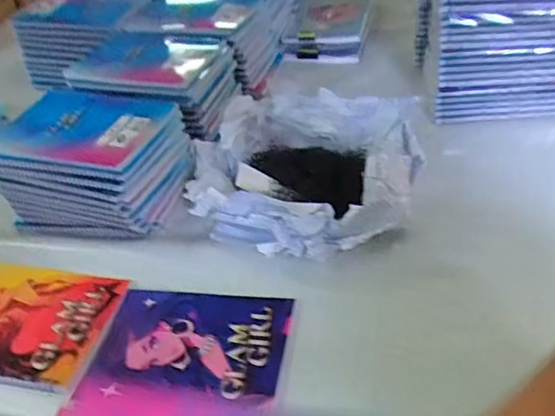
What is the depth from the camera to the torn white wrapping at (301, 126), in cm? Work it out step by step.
Edge pixels: (195, 164), (423, 164)
Physical size across the line of sight ≈ 29.0 cm
Apparent size = 423 − 195 = 228 px
Focal length ≈ 540 px
Depth = focal length × physical size / apparent size = 540 × 29.0 / 228 = 68.7 cm
